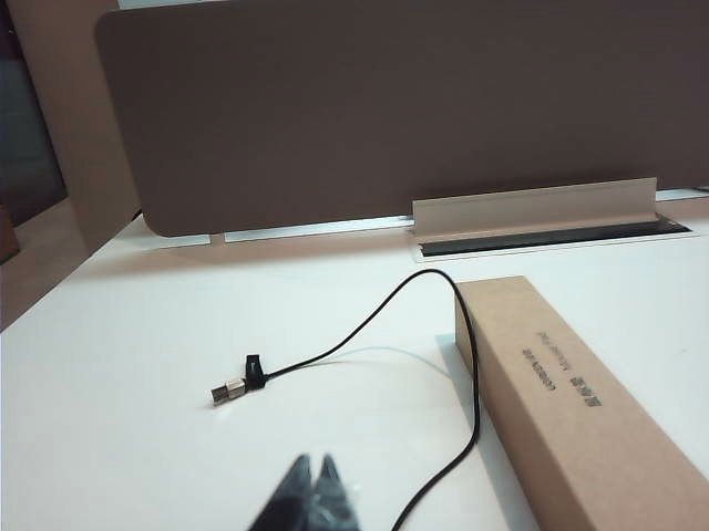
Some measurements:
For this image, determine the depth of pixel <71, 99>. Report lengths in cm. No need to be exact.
180
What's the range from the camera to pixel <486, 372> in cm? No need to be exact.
38
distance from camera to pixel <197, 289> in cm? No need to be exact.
66
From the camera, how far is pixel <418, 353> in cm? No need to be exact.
48
